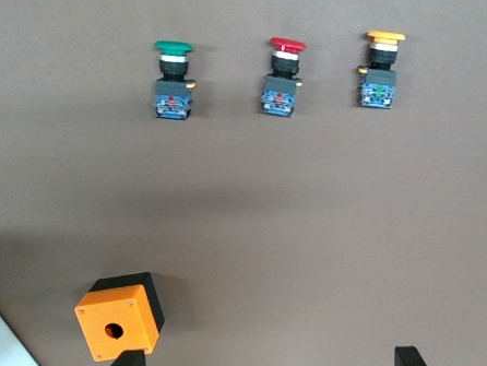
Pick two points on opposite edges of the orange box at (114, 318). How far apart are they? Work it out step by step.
Actual size ≈ 9.2 cm
Edge pixels: (80, 325), (160, 310)
Size in the image = sqrt((160 - 80)^2 + (325 - 310)^2) = 81 px
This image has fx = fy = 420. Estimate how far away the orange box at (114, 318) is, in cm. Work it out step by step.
Distance from the camera = focal length * actual size / size in the image = 420 * 9.2 / 81 = 47.7 cm
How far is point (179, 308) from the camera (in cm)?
55.6
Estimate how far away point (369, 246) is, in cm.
53.7
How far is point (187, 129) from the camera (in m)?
0.479
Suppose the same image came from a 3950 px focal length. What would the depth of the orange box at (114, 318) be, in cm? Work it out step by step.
Distance from the camera = focal length * actual size / size in the image = 3950 * 9.2 / 81 = 448.6 cm
